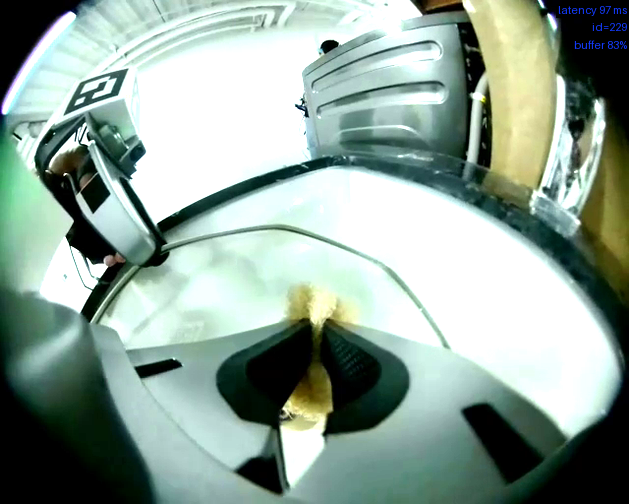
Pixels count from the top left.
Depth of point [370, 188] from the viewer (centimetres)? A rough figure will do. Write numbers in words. sixteen centimetres
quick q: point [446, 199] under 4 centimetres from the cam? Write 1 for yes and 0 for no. 0
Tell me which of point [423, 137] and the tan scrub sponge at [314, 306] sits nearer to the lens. the tan scrub sponge at [314, 306]
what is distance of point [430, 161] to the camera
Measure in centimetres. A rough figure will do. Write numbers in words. eleven centimetres
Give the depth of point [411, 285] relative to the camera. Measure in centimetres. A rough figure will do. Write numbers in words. fourteen centimetres
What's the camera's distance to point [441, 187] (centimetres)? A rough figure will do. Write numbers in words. eight centimetres
